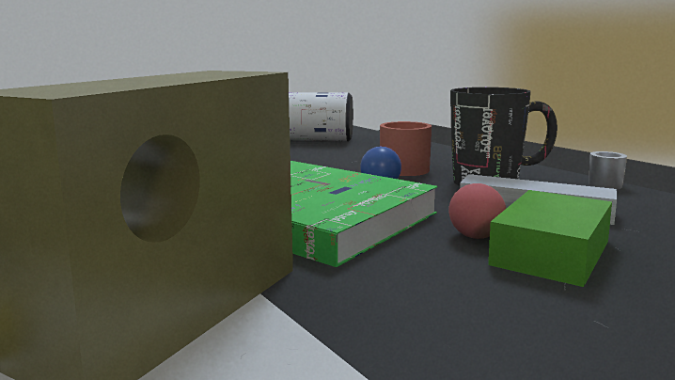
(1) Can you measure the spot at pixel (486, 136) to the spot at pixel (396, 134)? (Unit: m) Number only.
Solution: 0.107
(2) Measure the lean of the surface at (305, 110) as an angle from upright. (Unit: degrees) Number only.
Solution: 23
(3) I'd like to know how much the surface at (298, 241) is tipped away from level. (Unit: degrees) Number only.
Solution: 90
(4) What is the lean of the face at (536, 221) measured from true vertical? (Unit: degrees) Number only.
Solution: 90
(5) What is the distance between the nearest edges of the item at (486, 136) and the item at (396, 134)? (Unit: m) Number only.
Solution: 0.031
